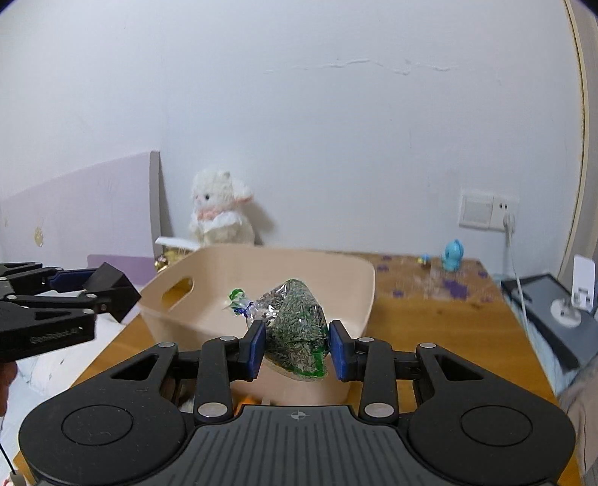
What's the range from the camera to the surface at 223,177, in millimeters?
617
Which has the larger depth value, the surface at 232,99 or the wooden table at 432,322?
surface at 232,99
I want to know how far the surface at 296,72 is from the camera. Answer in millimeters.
567
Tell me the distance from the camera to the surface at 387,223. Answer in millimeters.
664
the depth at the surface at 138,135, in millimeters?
703
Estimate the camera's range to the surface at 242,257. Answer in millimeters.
475
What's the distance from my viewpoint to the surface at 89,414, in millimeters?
42
